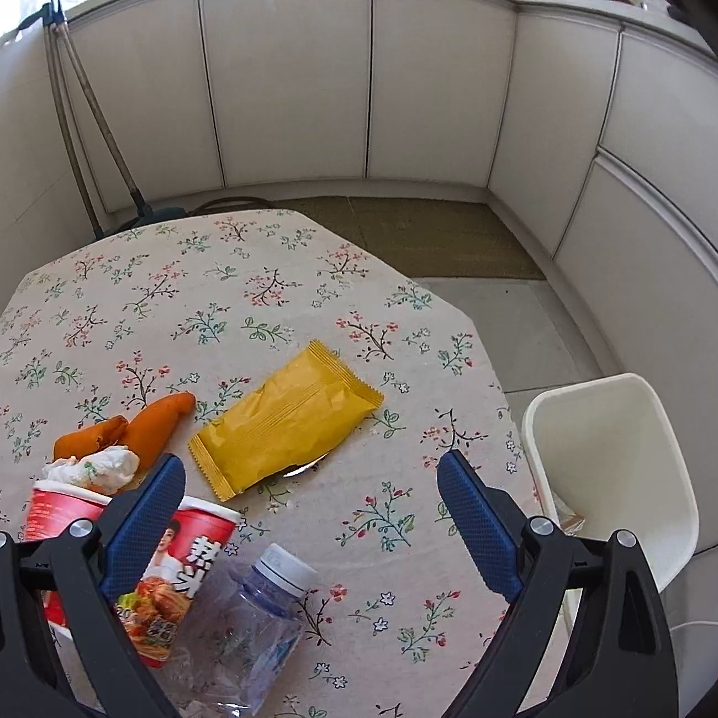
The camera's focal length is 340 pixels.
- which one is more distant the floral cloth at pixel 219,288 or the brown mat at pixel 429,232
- The brown mat, I'd say.
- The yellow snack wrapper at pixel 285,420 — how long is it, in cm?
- 12.4 centimeters or so.
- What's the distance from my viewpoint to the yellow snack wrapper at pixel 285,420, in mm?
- It's roughly 211 millimeters from the lens.
